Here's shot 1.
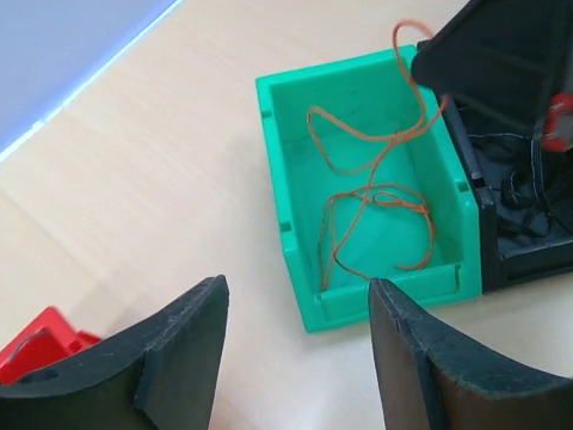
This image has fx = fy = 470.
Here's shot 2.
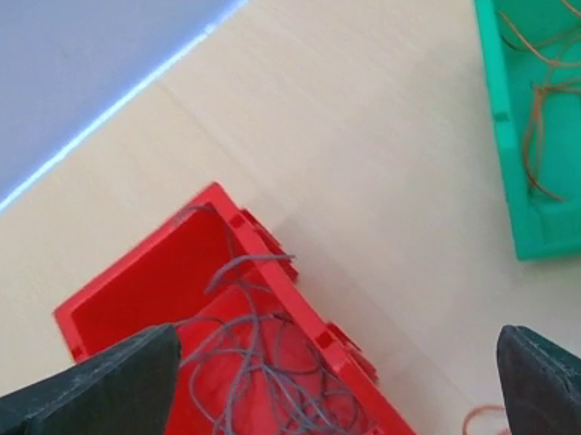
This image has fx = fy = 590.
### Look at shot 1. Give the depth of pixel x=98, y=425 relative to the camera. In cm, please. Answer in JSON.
{"result_cm": 6.1}

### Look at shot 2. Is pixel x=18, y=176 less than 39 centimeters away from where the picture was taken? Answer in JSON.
{"result": false}

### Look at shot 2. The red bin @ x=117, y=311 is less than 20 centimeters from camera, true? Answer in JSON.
{"result": false}

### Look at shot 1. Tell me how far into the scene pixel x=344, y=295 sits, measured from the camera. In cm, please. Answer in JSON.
{"result_cm": 30.0}

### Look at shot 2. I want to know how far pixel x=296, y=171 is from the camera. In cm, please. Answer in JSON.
{"result_cm": 42.7}

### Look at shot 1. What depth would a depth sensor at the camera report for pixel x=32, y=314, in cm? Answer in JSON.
{"result_cm": 38.2}

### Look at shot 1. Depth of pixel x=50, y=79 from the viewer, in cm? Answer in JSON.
{"result_cm": 46.5}

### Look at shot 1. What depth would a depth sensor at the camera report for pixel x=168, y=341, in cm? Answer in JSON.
{"result_cm": 9.2}

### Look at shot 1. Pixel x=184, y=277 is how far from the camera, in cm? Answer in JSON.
{"result_cm": 37.6}

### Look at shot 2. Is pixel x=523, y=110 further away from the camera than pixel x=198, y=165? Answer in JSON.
{"result": false}

